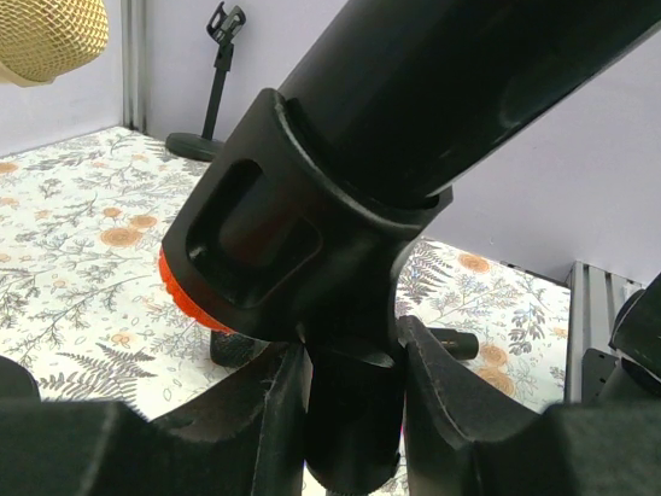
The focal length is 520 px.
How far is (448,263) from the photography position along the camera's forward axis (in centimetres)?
62.8

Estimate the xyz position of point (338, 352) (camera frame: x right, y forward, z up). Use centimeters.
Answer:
(0.2, 10.7, -2.2)

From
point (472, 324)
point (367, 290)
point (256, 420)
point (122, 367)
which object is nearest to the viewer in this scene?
point (256, 420)

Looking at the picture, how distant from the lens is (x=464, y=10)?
2.66 inches

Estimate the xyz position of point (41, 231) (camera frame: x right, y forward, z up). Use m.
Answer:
(-0.292, 0.545, 0.017)

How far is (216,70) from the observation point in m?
0.771

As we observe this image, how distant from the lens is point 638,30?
2.59 inches

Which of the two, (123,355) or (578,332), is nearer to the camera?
(123,355)

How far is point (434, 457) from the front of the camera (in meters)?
0.070

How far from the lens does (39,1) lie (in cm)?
19.0

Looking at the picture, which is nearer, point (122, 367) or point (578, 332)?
point (122, 367)

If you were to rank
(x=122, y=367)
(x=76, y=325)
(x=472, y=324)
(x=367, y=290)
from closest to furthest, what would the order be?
(x=367, y=290) < (x=122, y=367) < (x=76, y=325) < (x=472, y=324)

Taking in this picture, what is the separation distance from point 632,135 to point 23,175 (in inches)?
28.94

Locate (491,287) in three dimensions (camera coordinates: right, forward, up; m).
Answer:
(0.189, 0.596, -0.047)

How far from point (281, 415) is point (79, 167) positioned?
2.255 feet

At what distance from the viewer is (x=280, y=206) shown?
0.300 ft

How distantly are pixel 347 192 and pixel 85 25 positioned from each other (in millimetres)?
170

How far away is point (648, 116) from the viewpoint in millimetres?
592

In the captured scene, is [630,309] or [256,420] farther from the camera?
[630,309]

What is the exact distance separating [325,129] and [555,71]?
1.41 inches

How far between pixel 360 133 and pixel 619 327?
1.149 ft

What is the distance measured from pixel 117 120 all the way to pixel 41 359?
0.569 m

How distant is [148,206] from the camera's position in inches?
24.66
